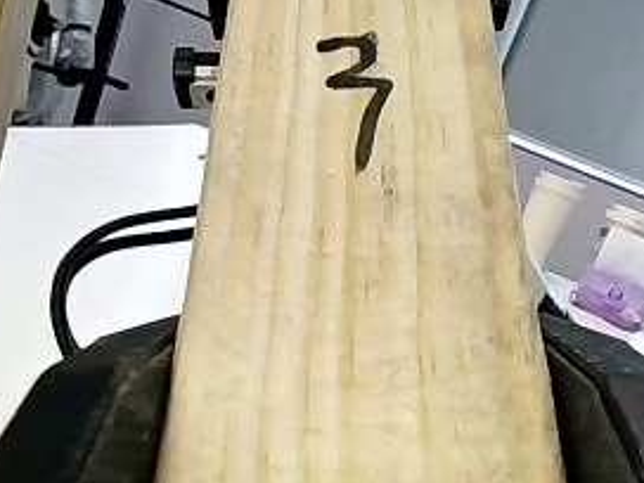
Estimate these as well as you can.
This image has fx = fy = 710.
### Please tell me whether the spot at pixel (327, 171) or the spot at pixel (252, 467) is farther from the camera. Use a full sentence.
Between the spot at pixel (327, 171) and the spot at pixel (252, 467), the one lying at greater depth is the spot at pixel (327, 171).

### In this image, which is closer: the spot at pixel (221, 110) or the spot at pixel (27, 434)? Use a full sentence.
Between the spot at pixel (221, 110) and the spot at pixel (27, 434), the lens is nearest to the spot at pixel (27, 434).

### distance from the spot at pixel (642, 443) to the spot at pixel (252, 467)? Use a full sentence.
Measured point to point, the spot at pixel (642, 443) and the spot at pixel (252, 467) are 4 centimetres apart.

### Can you estimate how far the spot at pixel (221, 110) is from the spot at pixel (129, 472)? Use a full sentence.
The 3D distance between the spot at pixel (129, 472) and the spot at pixel (221, 110) comes to 5 centimetres.

### camera to the spot at pixel (642, 443) distance pls
Use a full sentence.
The range from the camera to the spot at pixel (642, 443) is 6 centimetres.

### What is the depth value of the spot at pixel (129, 472)? Use a full sentence.
Measured from the camera, the spot at pixel (129, 472) is 7 centimetres away.

### Is the spot at pixel (249, 342) less than 13 centimetres away from where the picture was taken?
Yes

